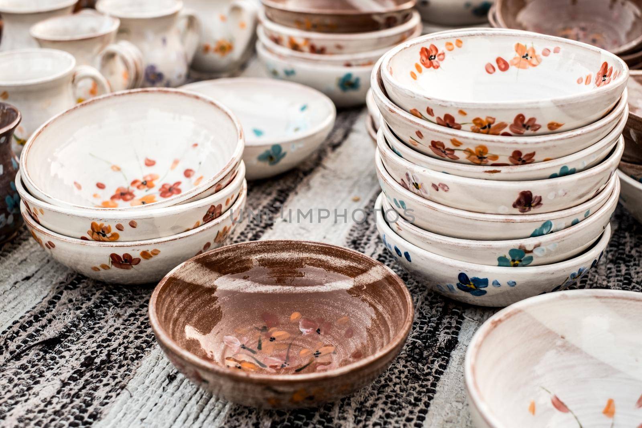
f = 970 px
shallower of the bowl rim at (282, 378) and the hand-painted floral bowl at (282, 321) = bowl rim
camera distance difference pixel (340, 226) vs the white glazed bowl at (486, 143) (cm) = 20.2
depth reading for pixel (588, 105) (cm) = 60.0
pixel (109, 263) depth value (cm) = 68.3
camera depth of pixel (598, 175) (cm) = 63.0
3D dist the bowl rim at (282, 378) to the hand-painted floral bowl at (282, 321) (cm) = 11.2
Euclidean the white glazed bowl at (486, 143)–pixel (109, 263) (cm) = 27.6
